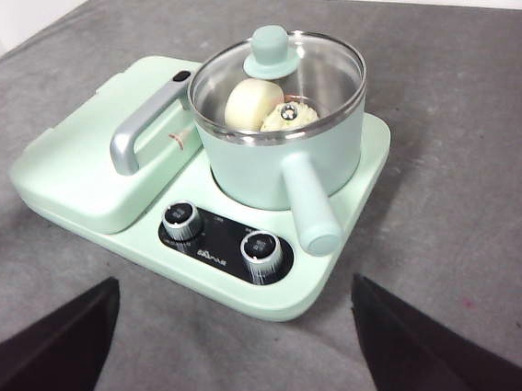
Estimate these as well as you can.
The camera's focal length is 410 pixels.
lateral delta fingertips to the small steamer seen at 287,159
About 42 mm right.

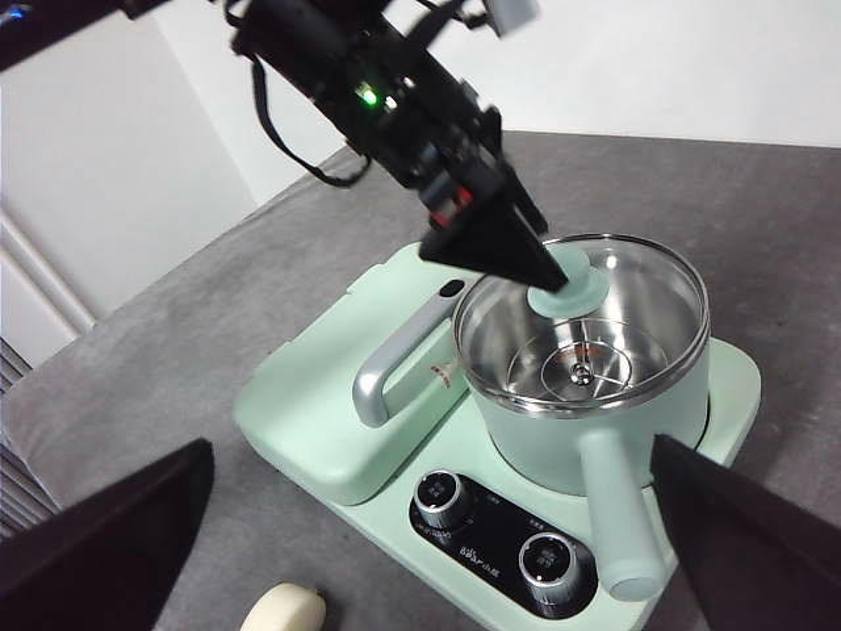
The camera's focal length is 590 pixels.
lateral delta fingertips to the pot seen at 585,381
About 98 mm right.

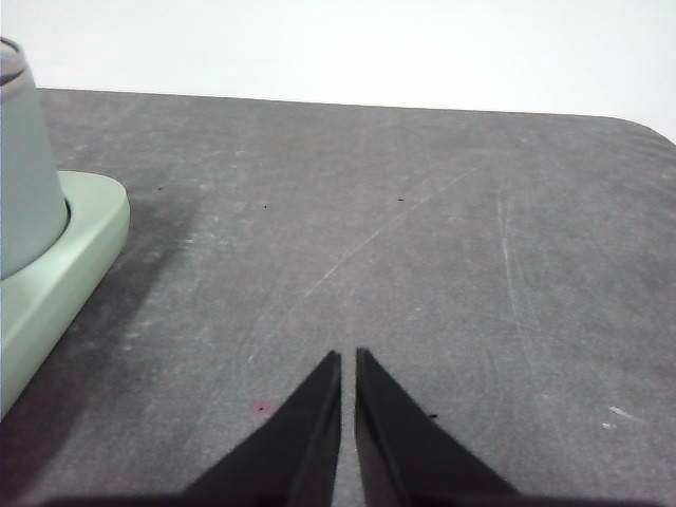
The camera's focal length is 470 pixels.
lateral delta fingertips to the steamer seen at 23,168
About 159 mm left.

